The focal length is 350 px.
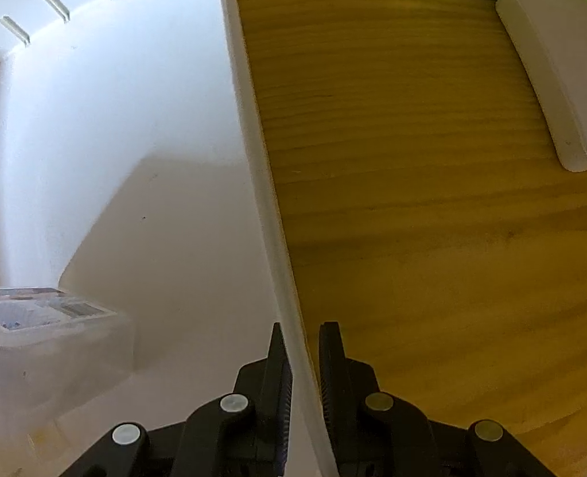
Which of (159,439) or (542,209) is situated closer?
(159,439)

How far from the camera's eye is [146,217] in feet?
0.519

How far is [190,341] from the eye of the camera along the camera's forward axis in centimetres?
15.1

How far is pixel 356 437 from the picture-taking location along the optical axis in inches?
2.74

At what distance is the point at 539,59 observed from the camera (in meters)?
0.131

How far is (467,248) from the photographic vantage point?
14.5 centimetres

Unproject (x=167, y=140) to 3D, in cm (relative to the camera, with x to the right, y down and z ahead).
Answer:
(-6.1, -4.7, 16.0)

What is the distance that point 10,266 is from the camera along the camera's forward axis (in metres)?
0.162

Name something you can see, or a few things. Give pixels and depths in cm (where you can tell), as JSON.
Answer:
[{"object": "white case", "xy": [574, 72], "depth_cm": 12.0}, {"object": "clear plastic box", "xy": [19, 346]}]

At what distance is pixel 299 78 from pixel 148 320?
0.134 m

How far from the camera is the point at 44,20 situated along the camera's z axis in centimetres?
15.9

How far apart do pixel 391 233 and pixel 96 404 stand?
0.562ft

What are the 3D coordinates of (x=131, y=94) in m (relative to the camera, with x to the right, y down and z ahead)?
(-0.085, -0.075, 0.161)

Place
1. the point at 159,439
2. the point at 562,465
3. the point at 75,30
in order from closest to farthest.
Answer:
the point at 159,439, the point at 562,465, the point at 75,30

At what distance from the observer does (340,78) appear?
0.505ft

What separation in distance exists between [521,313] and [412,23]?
15.6cm

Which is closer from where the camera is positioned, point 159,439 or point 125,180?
point 159,439

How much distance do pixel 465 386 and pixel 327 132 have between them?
0.133 m
